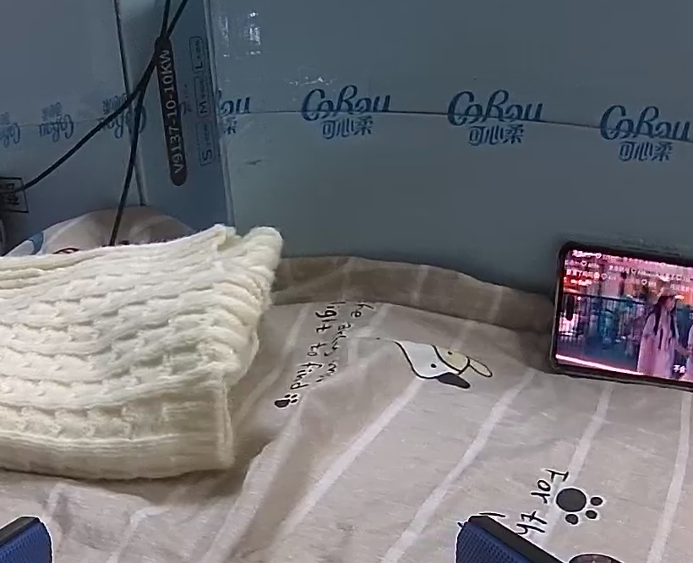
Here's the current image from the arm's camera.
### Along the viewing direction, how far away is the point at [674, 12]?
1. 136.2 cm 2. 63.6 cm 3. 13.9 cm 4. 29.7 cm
4

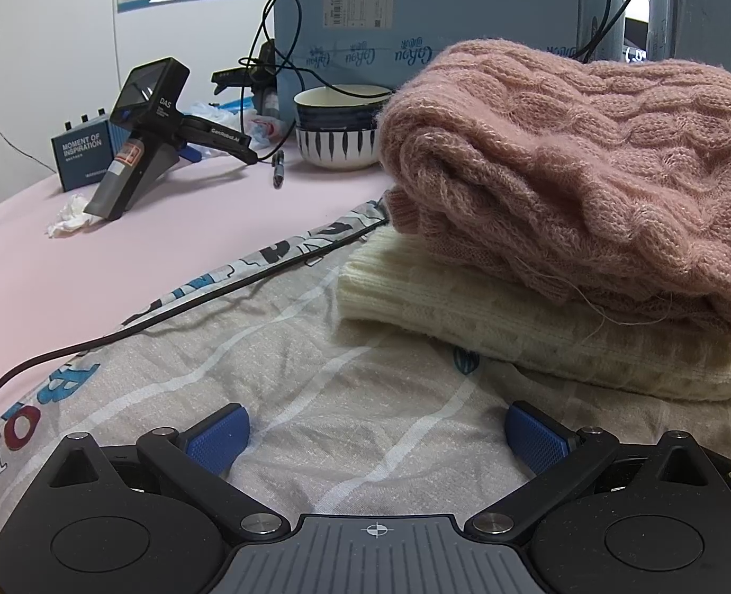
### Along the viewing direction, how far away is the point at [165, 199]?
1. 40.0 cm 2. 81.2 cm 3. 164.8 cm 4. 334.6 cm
1

